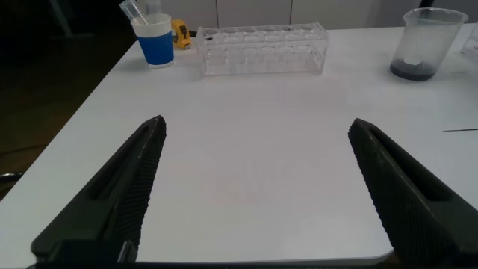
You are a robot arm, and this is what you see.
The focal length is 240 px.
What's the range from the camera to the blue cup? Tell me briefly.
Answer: 0.462 meters, roughly.
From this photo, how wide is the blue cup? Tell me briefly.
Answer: Approximately 0.062 meters.
